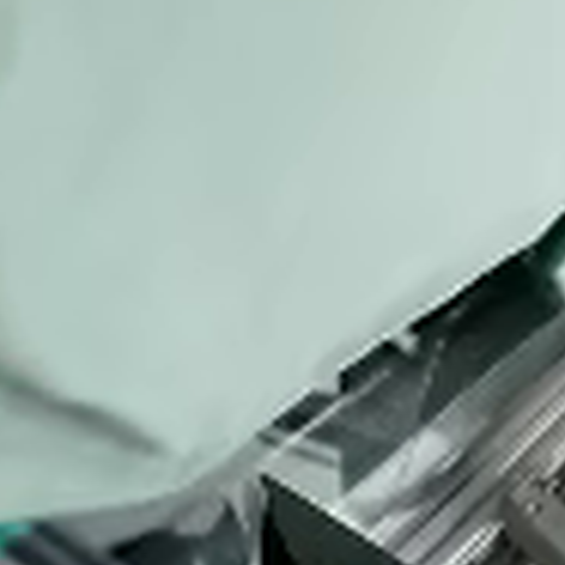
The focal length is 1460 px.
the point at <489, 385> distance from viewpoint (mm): 607
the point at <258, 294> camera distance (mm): 405
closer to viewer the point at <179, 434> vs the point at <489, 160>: point at <179, 434>
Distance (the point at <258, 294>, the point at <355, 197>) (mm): 41
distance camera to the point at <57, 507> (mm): 382
